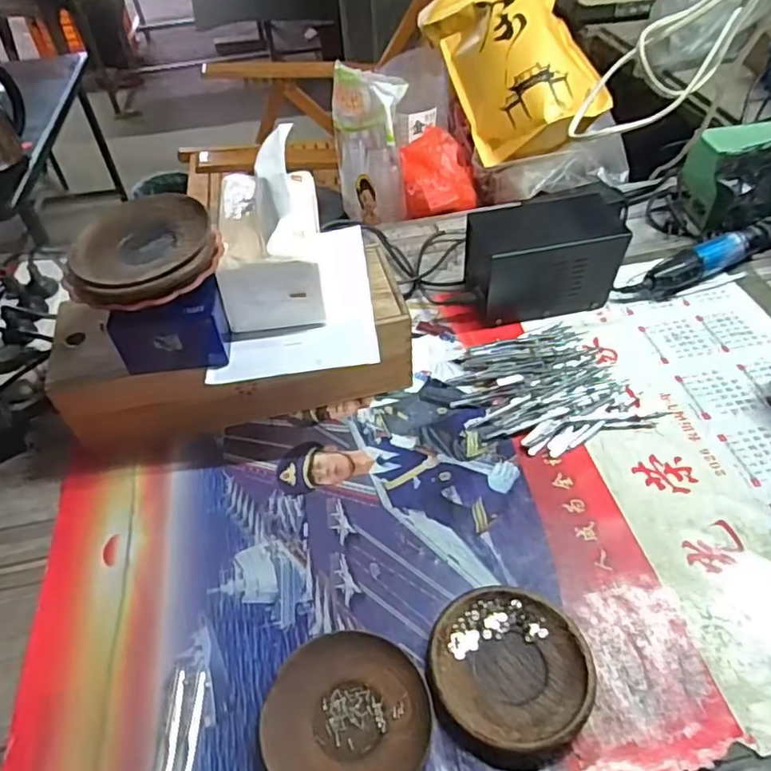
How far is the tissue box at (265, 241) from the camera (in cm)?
57.0
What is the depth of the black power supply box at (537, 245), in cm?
70.2
